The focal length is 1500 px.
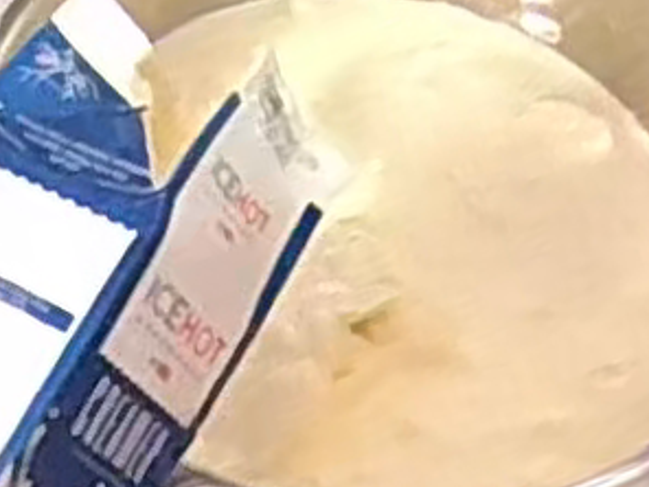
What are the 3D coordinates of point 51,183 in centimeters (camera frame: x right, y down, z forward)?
(-6.9, -1.5, 37.6)

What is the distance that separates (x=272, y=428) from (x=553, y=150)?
16.2 centimetres

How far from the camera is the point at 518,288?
1.786ft

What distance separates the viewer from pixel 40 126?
39.0 centimetres

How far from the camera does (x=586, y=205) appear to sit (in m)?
0.567

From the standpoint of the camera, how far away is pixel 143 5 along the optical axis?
580mm

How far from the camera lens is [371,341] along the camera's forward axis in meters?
0.526

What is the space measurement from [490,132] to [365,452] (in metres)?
0.143

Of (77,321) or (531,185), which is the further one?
(531,185)

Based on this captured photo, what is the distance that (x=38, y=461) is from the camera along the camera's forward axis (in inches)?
14.06

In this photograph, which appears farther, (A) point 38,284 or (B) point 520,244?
(B) point 520,244

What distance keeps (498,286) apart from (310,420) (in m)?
0.088

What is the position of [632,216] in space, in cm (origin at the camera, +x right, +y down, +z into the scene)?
(11.2, -1.0, 56.5)

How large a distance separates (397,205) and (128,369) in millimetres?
200

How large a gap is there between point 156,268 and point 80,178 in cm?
3.0

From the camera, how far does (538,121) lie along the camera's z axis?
0.588 metres

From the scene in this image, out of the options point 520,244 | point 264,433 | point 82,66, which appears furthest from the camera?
point 520,244

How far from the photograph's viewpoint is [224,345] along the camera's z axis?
1.334 ft

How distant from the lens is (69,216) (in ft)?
1.216

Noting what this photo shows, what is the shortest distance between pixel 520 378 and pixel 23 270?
218 mm

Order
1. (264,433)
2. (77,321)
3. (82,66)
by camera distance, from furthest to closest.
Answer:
(264,433)
(82,66)
(77,321)

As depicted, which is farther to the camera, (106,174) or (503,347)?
(503,347)

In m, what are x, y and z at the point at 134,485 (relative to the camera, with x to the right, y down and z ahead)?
(-0.050, 0.064, 0.396)
